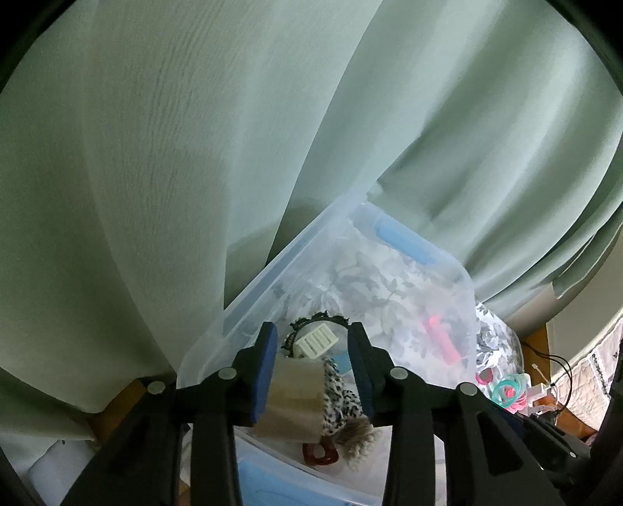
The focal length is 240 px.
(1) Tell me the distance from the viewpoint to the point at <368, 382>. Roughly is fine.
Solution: 8 centimeters
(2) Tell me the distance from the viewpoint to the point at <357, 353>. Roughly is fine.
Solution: 10 centimeters
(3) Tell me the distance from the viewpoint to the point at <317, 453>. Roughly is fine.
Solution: 21 centimeters
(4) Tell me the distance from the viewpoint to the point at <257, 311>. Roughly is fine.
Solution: 17 centimeters
